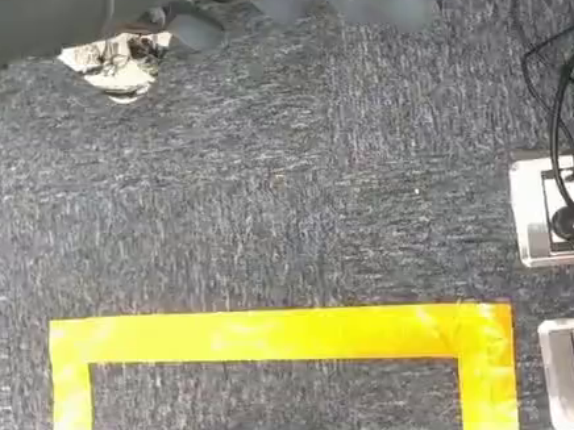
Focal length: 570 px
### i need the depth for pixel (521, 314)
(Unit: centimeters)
I'd say 60.3 centimeters.

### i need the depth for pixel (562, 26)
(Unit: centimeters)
I'd say 60.2 centimeters.

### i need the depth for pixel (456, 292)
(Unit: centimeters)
I'd say 62.4 centimeters.

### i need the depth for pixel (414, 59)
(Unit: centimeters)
I'd say 64.9 centimeters.

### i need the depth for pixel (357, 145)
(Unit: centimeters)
I'd say 66.5 centimeters.

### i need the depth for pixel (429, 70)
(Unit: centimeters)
I'd say 64.3 centimeters.

